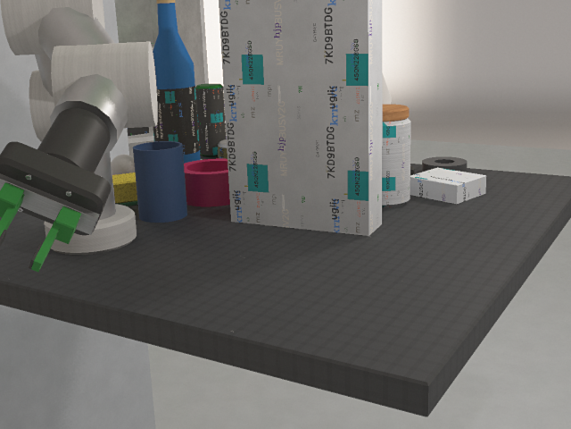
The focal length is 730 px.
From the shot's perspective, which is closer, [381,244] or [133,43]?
[133,43]

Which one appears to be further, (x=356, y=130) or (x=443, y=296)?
(x=356, y=130)

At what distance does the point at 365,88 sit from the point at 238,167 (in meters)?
0.20

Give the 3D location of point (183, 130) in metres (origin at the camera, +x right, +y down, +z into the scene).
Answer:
(-0.169, -0.138, 1.212)

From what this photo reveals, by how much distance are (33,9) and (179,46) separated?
46.5 centimetres

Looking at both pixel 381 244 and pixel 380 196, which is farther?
pixel 380 196

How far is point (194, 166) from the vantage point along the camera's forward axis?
1.12 metres

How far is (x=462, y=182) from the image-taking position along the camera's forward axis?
1.02 m

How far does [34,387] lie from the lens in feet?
4.80

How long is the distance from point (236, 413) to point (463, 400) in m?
0.65

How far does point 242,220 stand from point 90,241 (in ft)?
0.67

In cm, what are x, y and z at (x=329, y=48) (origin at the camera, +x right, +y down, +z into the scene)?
(5.1, -19.3, 85.6)

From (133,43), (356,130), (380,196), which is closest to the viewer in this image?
(133,43)

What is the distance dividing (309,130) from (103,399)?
1009mm

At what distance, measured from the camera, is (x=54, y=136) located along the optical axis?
24.84 inches

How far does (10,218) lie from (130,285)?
212 millimetres

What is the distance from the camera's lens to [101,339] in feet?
5.30

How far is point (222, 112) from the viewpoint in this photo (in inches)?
54.36

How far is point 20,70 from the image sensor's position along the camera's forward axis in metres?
1.35

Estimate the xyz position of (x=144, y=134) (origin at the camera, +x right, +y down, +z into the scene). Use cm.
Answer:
(-53.1, -30.0, 274.5)

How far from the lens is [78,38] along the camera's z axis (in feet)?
2.36

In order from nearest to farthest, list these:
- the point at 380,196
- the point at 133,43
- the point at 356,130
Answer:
the point at 133,43, the point at 356,130, the point at 380,196

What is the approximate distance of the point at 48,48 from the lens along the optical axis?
738mm
